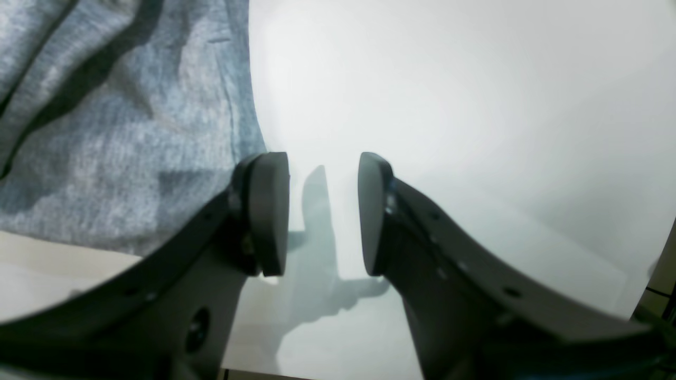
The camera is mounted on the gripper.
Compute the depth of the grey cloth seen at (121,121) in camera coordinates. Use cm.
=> 12.2 centimetres
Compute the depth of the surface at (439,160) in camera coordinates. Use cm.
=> 17.0 centimetres
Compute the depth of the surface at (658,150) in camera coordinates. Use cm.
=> 21.9 centimetres
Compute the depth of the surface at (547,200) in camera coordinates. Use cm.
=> 20.2 centimetres
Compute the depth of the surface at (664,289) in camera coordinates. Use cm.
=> 28.1 centimetres
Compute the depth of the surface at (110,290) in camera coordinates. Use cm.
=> 5.4 centimetres
